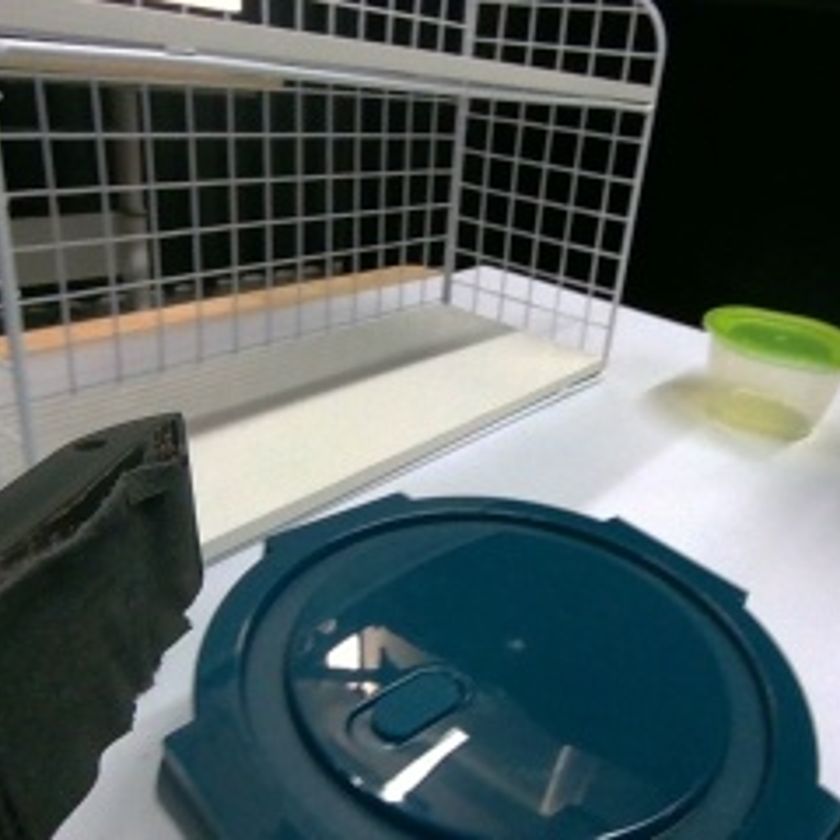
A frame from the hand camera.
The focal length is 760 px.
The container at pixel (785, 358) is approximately 0.079 m in width.
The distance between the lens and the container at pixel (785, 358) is 0.464 m.
